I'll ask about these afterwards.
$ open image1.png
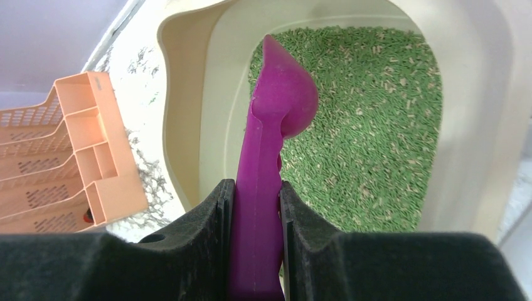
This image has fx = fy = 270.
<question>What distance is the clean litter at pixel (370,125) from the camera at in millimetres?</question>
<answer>264 mm</answer>
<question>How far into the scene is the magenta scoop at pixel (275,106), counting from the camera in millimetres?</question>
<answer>166 mm</answer>
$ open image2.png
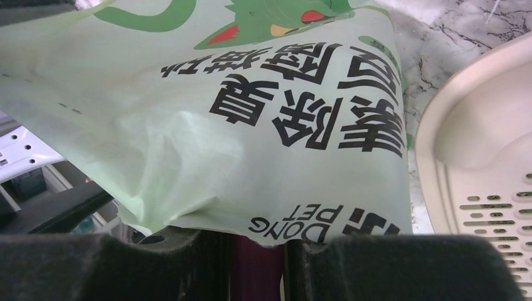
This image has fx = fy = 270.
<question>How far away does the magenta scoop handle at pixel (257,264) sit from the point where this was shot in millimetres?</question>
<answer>90 mm</answer>
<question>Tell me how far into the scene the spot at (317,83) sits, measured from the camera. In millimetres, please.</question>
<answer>104 mm</answer>
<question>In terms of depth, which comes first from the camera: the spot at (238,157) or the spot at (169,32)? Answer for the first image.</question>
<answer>the spot at (169,32)</answer>
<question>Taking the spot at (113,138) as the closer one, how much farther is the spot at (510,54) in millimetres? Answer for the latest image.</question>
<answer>24 mm</answer>
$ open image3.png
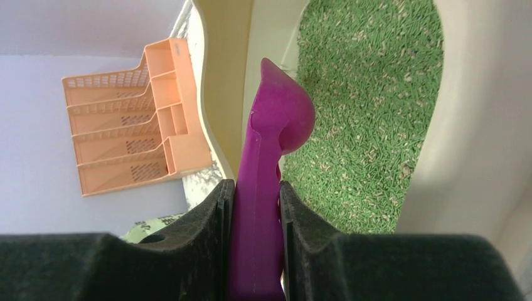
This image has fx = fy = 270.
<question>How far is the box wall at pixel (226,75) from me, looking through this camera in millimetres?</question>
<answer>293 mm</answer>
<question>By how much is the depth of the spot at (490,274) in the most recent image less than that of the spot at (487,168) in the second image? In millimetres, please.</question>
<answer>121 mm</answer>
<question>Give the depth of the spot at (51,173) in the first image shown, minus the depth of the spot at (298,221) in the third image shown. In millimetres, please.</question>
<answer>602 mm</answer>
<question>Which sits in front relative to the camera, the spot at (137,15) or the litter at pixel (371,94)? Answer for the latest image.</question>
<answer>the litter at pixel (371,94)</answer>
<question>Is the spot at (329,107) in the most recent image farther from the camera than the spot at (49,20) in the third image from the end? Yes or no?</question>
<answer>no</answer>
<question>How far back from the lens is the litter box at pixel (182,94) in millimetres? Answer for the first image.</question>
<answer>269 mm</answer>
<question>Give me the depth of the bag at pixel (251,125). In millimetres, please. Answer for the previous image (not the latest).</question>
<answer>94 mm</answer>
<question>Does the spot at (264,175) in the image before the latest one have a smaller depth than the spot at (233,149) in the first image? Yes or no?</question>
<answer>yes</answer>
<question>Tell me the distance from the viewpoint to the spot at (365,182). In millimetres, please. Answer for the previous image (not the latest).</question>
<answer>81 mm</answer>
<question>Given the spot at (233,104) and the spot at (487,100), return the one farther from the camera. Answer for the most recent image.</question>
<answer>the spot at (233,104)</answer>
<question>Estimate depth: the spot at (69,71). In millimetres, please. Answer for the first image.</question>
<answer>716 mm</answer>
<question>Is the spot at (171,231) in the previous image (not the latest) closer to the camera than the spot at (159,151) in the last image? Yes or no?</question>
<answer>yes</answer>
